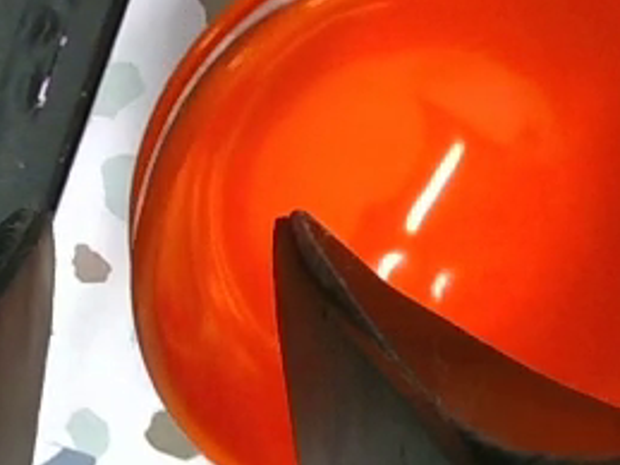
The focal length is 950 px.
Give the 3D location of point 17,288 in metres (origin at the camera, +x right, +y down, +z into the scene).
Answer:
(-0.035, 0.007, 0.110)

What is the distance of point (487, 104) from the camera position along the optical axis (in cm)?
18.9

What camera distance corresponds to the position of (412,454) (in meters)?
0.072

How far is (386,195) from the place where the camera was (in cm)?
19.6

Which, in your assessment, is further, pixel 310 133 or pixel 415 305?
pixel 310 133

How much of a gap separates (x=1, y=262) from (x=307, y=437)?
0.145 feet

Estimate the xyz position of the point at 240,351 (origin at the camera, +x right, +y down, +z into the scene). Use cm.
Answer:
(-1.4, 2.2, 18.2)

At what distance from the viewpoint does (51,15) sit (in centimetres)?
20.7

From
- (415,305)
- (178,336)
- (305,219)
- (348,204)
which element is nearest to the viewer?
(415,305)

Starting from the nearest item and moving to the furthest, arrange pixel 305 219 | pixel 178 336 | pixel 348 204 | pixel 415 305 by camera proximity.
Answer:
pixel 415 305 < pixel 305 219 < pixel 178 336 < pixel 348 204

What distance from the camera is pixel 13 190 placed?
0.220 m

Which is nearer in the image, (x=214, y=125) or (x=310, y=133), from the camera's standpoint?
(x=214, y=125)

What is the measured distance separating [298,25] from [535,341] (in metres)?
0.095

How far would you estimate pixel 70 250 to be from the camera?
228mm

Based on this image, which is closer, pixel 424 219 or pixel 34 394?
pixel 34 394

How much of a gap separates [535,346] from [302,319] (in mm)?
91

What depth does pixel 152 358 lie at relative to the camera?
16.1cm

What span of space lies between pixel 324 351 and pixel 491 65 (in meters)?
0.092

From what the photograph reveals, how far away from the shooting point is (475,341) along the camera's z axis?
0.099m

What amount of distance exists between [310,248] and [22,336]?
0.039 meters

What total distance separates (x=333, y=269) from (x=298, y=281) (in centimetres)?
1.4

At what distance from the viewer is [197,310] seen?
6.84 inches

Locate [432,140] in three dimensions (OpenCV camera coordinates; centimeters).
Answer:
(2.4, -1.9, 19.3)
